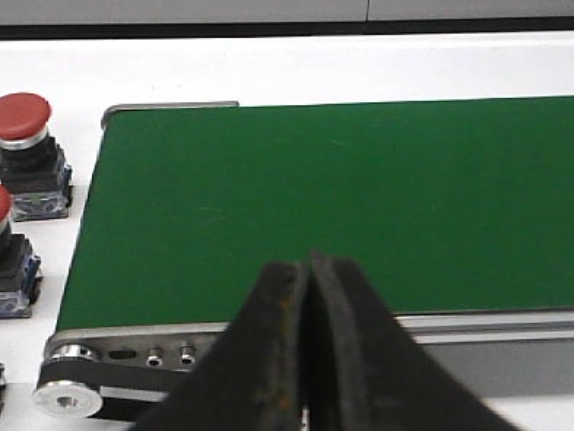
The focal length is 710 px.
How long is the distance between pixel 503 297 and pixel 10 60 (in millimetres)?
432

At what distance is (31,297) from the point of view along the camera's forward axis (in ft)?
1.329

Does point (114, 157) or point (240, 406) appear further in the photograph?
point (114, 157)

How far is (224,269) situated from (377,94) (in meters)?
0.252

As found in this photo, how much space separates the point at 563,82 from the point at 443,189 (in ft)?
0.772

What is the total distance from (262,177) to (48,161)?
0.454 ft

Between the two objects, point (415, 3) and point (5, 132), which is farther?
point (415, 3)

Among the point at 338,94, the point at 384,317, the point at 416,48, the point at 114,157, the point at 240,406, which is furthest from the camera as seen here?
the point at 416,48

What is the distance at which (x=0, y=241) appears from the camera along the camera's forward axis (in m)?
0.369

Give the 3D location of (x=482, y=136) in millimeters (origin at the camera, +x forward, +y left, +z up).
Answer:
(395, -109, 44)

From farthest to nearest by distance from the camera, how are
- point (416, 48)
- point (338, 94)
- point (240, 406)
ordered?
point (416, 48) > point (338, 94) > point (240, 406)

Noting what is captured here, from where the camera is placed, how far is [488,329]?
1.060ft

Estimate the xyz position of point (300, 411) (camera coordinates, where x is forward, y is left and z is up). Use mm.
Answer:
(88, -2, -23)

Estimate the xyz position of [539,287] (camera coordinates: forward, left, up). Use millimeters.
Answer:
(325, -113, -32)

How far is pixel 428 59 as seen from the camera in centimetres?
56.6

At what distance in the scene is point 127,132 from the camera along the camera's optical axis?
40.2 centimetres

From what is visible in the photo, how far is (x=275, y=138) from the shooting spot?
397 millimetres

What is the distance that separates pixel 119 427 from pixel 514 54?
40.8cm

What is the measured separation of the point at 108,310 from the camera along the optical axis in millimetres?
320

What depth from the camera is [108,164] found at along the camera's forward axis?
385 millimetres

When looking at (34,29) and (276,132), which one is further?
(34,29)

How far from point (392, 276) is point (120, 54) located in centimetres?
34.4

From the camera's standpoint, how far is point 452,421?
0.072m
